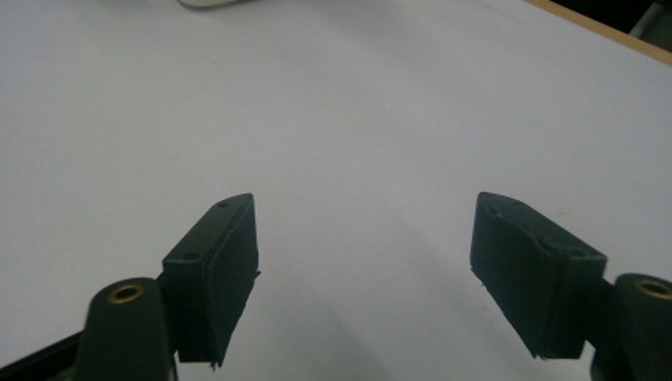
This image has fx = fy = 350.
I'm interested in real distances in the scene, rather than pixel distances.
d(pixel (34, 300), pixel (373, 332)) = 135 millimetres
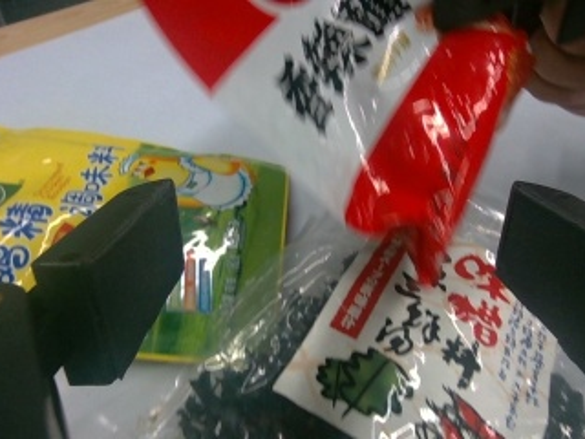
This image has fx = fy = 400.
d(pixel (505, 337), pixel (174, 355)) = 147 millimetres
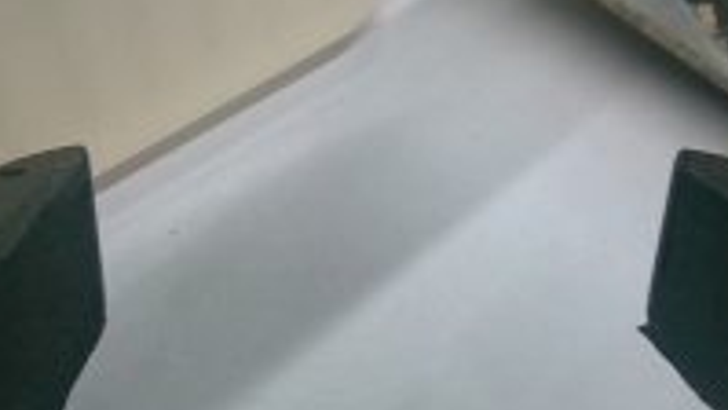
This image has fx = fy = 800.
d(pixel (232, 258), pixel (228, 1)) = 50 millimetres
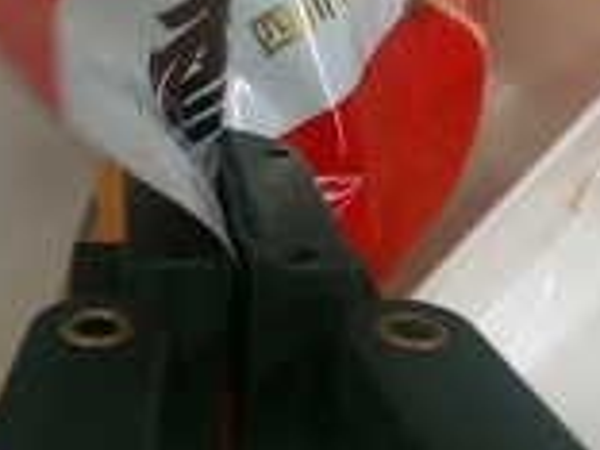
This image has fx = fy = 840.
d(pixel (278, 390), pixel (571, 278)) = 111 millimetres
